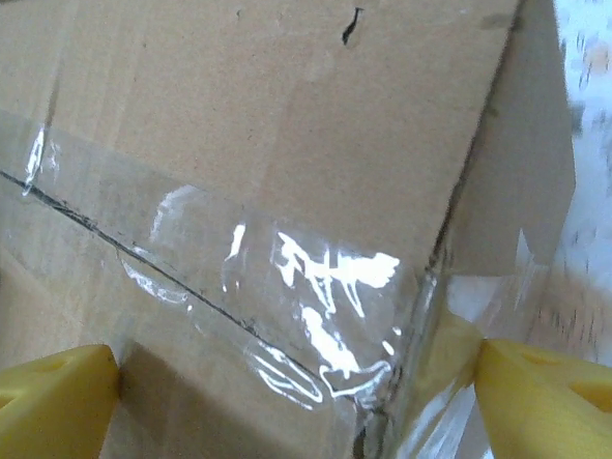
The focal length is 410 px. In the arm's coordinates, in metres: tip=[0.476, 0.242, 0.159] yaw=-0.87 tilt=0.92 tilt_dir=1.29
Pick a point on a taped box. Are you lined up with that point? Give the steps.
Taped box: pixel (230, 174)
Spot straight below the gripper: (292, 364)
Gap right in the picture ≈ 0.002 m
Gap up in the picture ≈ 0.039 m
Picture right, in the arm's axes = (cos(yaw), sin(yaw)) = (cos(-0.87), sin(-0.87)) = (0.645, -0.764)
Picture up, in the arm's axes = (-sin(yaw), cos(yaw)) = (0.764, 0.645)
Move = gap right × picture right + gap up × picture up = 0.002 × (0.645, -0.764) + 0.039 × (0.764, 0.645) = (0.031, 0.024) m
New position = tip + move = (0.476, 0.242) + (0.031, 0.024) = (0.507, 0.266) m
Length of the move = √(0.031² + 0.024²) = 0.039 m
Lined up (within 0.02 m)? 0.039 ≥ 0.02, so no
